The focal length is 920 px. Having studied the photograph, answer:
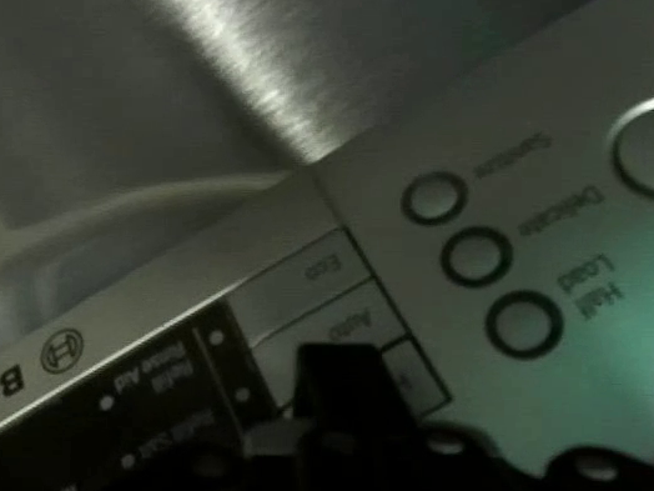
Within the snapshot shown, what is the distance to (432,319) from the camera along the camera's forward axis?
182 mm

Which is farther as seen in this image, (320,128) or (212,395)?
(320,128)

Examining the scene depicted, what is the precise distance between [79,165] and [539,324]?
0.488ft

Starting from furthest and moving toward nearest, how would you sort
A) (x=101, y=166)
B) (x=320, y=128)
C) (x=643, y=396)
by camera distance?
(x=101, y=166) > (x=320, y=128) > (x=643, y=396)

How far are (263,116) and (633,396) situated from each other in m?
0.124

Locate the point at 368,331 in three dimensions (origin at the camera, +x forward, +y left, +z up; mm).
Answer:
(184, -8, -17)

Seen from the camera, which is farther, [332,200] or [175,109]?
[175,109]

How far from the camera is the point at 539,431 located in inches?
6.61

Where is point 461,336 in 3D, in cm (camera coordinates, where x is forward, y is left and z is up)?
(17.9, -2.5, -1.7)

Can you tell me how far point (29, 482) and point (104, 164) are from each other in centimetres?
10.6

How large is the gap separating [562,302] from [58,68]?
0.193 m

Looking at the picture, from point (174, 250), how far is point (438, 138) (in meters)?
0.062

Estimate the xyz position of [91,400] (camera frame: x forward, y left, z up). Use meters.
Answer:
(0.195, 0.052, -0.034)

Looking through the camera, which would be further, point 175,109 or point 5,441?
point 175,109

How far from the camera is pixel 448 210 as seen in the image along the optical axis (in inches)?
7.56

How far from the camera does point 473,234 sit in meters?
0.188

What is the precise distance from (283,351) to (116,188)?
0.305 ft

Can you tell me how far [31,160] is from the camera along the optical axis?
0.278 m

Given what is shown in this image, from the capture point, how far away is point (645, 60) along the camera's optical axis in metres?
0.197

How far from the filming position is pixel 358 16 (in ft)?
0.849

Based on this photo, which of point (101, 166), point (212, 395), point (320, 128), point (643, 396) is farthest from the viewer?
point (101, 166)

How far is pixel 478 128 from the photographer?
0.656ft

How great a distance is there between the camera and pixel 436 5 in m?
0.251
